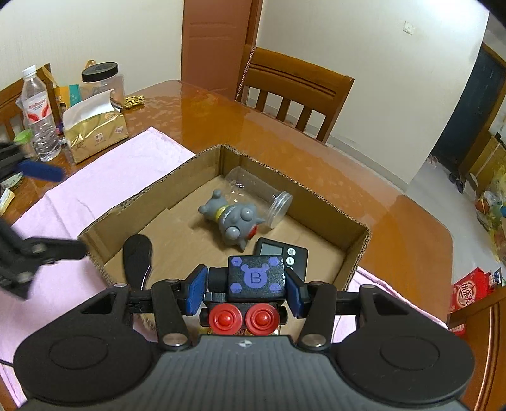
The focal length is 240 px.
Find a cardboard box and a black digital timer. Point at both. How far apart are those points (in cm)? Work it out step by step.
Cardboard box: at (164, 211), depth ≈ 31.5 cm
Black digital timer: at (294, 256), depth ≈ 29.1 cm
Offset in the image plane ≈ 18.4 cm
Depth offset = 31.5 - 29.1 = 2.4 cm
Total distance = √(offset in the image plane² + depth offset²) = √(18.4² + 2.4²) = 18.6 cm
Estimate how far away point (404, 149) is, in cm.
156.7
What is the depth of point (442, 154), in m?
2.404
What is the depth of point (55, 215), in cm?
30.0
